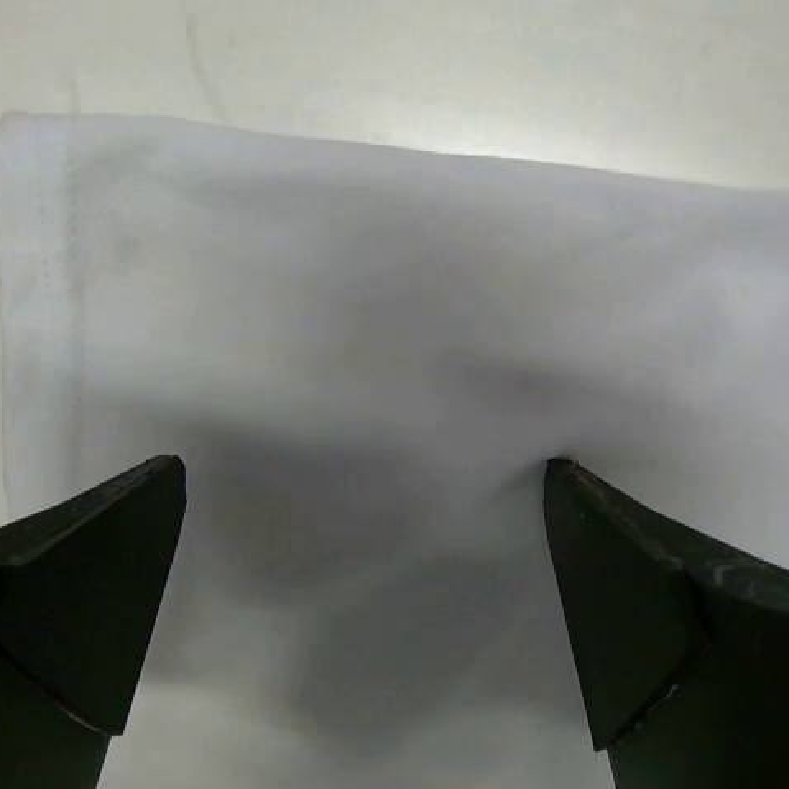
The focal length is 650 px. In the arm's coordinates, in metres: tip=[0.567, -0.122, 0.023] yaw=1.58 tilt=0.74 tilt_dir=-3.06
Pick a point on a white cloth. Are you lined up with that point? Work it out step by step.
White cloth: pixel (365, 336)
Spot straight below the gripper: (361, 470)
Error right in the image ≈ 0.000 m
Error up in the image ≈ 0.032 m
Image right, in the arm's axes = (cos(yaw), sin(yaw)) = (cos(1.58), sin(1.58)) = (-0.009, 1.000)
Image up, in the arm's axes = (-sin(yaw), cos(yaw)) = (-1.000, -0.009)
Move = error right × image right + error up × image up = 0.000 × (-0.009, 1.000) + 0.032 × (-1.000, -0.009) = (-0.032, 0.000) m
Target = tip + move = (0.567, -0.122) + (-0.032, 0.000) = (0.535, -0.122) m
Distance to move = √((-0.032)² + 0.000²) = 0.032 m
Lined up (within 0.02 m)? 0.032 ≥ 0.02, so no
